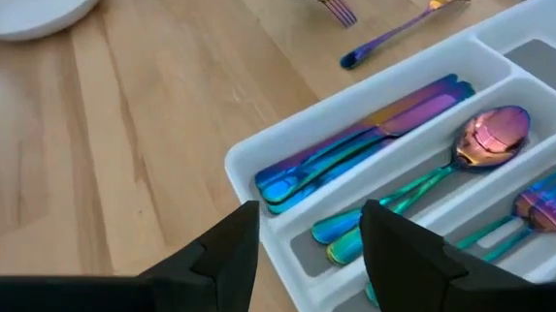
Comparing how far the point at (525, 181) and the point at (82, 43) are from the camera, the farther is the point at (82, 43).
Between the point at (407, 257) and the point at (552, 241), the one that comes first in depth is the point at (407, 257).
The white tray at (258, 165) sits 0.266 metres from the camera.
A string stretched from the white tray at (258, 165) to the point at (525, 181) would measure 0.215 metres.
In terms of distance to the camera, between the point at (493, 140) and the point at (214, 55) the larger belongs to the point at (214, 55).
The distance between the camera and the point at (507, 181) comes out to 0.238 metres.
